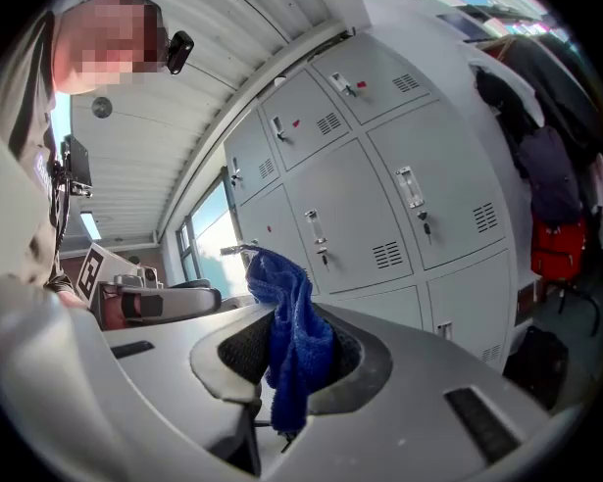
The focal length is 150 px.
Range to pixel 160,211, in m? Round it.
Measured from the camera, pixel 160,211 is 2.48 m away.
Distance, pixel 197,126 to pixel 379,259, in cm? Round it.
Pixel 197,126 and pixel 379,259 are 226 cm apart.
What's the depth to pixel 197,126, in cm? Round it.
The depth of pixel 197,126 is 129 cm.
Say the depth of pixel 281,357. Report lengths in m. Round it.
Along the camera's viewing axis, pixel 281,357 is 0.09 m out.
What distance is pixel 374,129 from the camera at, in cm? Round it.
The estimated depth of pixel 374,129 from the camera is 34 cm.
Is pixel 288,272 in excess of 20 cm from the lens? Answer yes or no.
No
